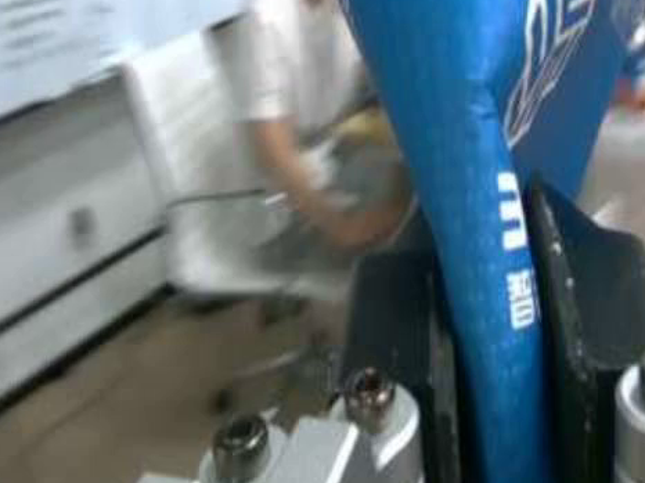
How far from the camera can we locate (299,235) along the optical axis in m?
1.76

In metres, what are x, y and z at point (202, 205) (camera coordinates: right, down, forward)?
(-0.304, -0.073, 1.827)

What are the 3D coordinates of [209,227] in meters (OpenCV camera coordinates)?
(-0.289, -0.030, 1.849)

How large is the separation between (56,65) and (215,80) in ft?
1.96

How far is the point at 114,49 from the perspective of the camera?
238.8 centimetres

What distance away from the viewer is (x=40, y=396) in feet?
8.20

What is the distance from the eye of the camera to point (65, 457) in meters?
2.21

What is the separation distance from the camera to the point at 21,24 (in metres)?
2.18

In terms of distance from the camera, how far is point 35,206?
2.45m

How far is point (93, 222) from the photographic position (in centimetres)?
259.1

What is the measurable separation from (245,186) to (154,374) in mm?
876

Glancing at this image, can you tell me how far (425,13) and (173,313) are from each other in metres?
2.74

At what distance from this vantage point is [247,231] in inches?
71.99

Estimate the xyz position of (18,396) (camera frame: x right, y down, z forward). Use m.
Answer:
(-1.023, 0.392, 2.521)

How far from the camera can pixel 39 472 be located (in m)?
2.18
